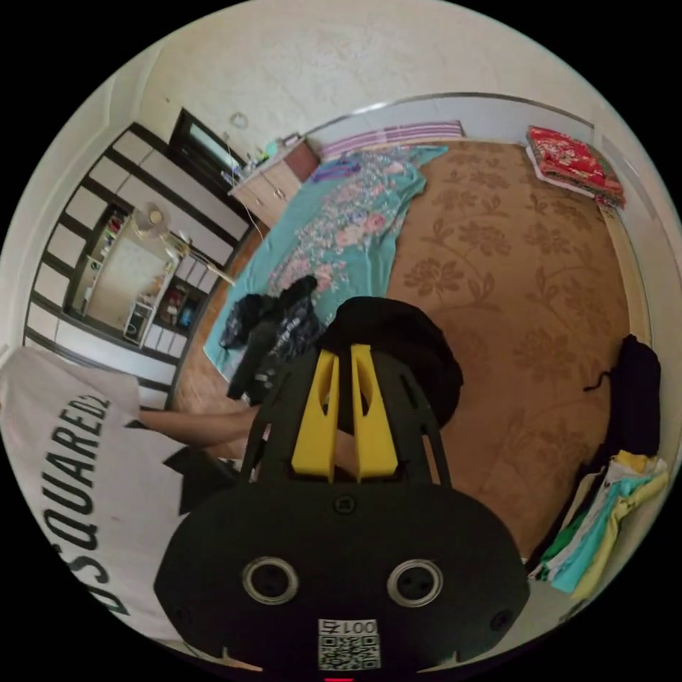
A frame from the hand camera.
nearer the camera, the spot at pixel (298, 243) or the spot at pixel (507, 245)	the spot at pixel (507, 245)
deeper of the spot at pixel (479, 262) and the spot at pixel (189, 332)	the spot at pixel (189, 332)
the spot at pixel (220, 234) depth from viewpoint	2.5 metres
